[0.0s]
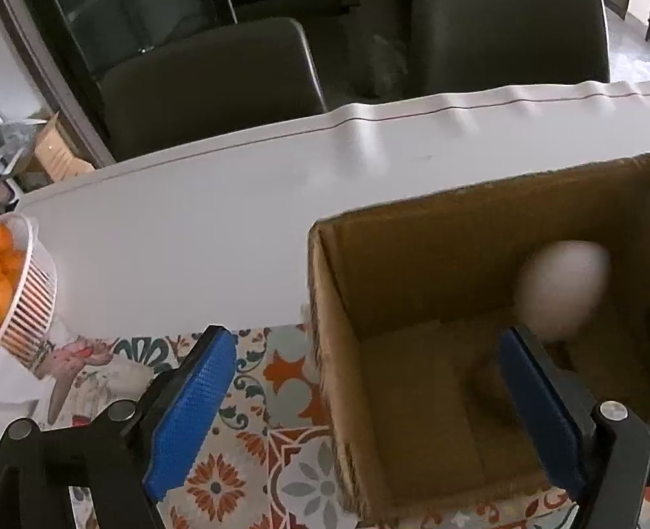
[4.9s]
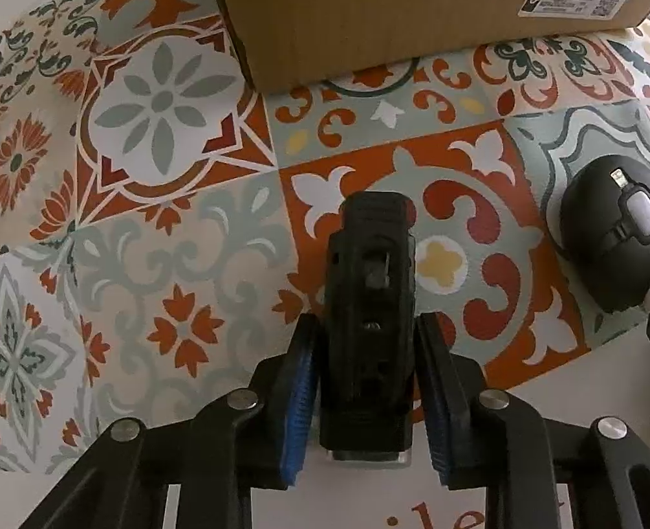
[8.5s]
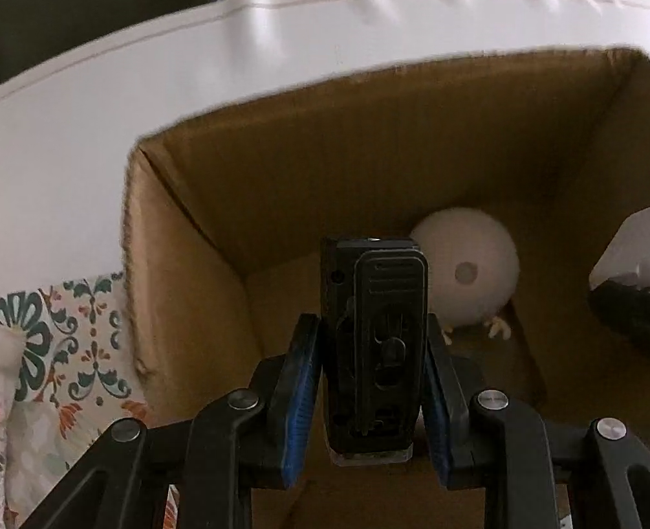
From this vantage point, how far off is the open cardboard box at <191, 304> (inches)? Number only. 5.7
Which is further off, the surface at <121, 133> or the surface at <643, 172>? surface at <121, 133>
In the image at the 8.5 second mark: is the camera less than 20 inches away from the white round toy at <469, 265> Yes
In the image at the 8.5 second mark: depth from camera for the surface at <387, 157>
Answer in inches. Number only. 6.4
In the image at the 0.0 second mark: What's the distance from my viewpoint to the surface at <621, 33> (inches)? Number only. 68.7
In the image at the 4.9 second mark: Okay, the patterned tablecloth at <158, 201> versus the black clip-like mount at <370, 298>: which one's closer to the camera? black clip-like mount
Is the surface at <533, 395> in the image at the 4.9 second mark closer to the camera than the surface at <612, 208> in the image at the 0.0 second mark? Yes
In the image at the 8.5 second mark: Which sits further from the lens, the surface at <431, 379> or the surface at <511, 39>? surface at <511, 39>
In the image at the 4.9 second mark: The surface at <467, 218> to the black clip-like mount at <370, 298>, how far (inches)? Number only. 2.7
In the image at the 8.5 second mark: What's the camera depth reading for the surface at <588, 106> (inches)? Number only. 6.2
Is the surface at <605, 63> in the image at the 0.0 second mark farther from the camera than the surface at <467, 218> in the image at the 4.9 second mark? Yes
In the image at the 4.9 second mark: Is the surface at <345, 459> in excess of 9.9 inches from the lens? No
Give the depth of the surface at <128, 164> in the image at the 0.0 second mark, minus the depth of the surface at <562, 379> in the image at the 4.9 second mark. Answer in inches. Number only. 16.9
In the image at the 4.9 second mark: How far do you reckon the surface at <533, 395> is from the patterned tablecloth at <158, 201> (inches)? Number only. 6.2
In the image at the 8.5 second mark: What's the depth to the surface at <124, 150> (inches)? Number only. 12.1
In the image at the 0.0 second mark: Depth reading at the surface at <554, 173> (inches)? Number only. 7.5
